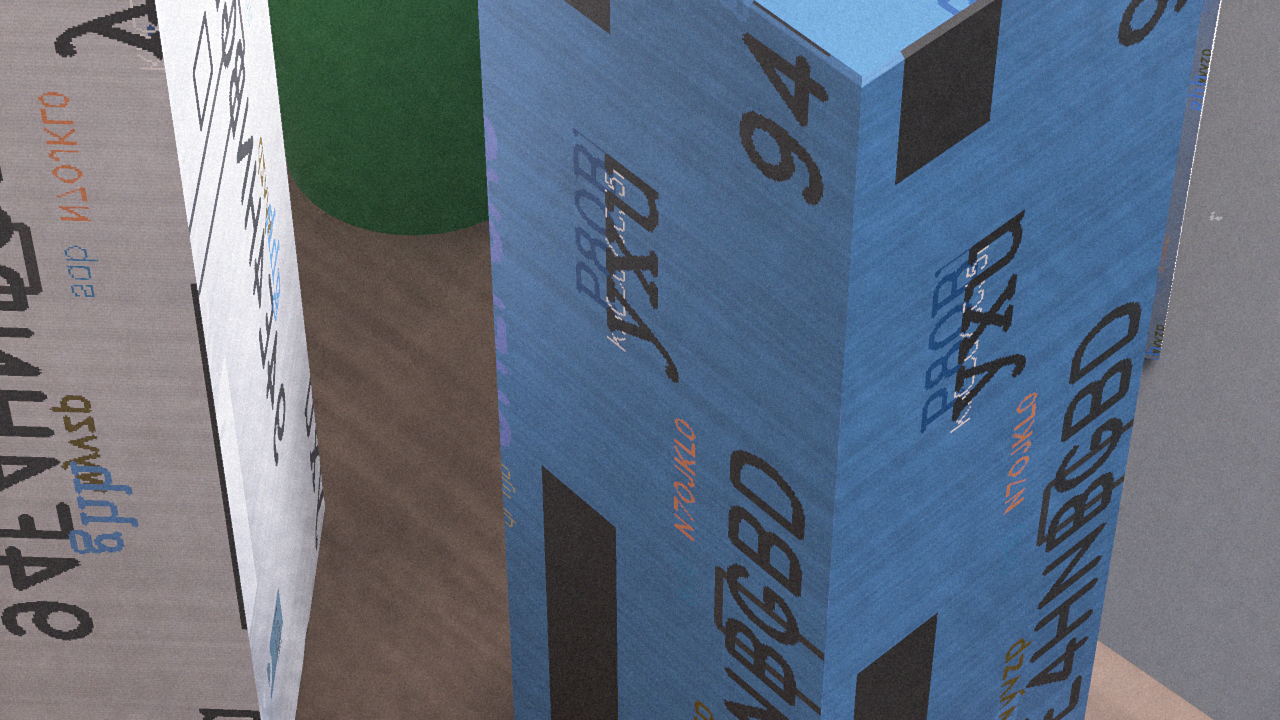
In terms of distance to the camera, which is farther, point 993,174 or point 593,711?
point 593,711

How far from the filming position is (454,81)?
2.085ft

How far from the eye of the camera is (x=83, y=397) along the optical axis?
0.49 meters

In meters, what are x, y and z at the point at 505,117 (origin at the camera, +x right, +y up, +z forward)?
(-0.019, 0.034, 0.462)

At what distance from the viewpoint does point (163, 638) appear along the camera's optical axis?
0.53 metres

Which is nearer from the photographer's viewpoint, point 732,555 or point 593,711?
point 732,555

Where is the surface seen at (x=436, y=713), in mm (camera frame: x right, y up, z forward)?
(-36, -63, 592)

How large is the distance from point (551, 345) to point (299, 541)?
11.6 centimetres

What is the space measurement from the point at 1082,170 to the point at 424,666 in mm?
201

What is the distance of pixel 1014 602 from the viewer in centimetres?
51.1

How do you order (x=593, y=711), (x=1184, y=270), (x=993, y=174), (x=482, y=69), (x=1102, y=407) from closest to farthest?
(x=993, y=174)
(x=482, y=69)
(x=1102, y=407)
(x=593, y=711)
(x=1184, y=270)

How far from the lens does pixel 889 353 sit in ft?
1.43

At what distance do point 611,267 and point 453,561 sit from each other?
0.541 ft

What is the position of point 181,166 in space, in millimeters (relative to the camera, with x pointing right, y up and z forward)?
(-63, 27, 454)

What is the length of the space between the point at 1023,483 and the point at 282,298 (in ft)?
0.46

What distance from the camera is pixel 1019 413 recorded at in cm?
47.3

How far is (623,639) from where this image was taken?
20.56 inches

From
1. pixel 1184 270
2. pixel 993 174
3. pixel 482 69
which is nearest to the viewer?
pixel 993 174

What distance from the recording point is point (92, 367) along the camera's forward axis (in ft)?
1.59

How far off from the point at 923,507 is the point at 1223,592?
0.16 m

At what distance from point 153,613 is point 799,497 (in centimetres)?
12.5

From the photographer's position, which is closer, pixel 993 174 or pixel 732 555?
pixel 993 174

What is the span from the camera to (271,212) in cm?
54.1
